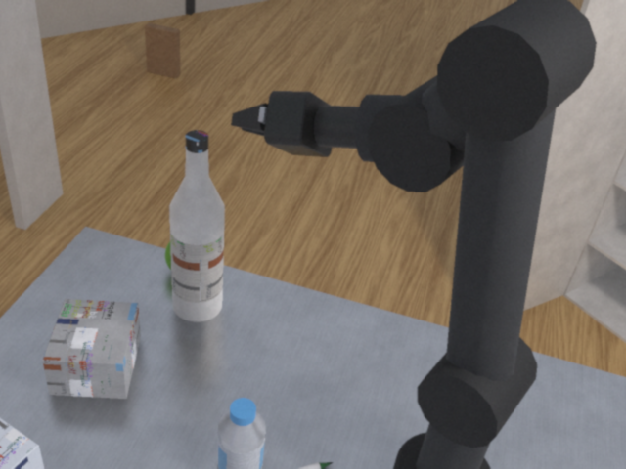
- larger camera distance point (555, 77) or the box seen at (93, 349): The box seen at (93, 349)
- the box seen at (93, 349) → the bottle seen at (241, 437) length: 24.4 centimeters
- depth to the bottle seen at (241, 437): 81.8 centimeters
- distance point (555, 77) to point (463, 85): 6.9 centimeters
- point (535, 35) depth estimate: 53.1 centimeters
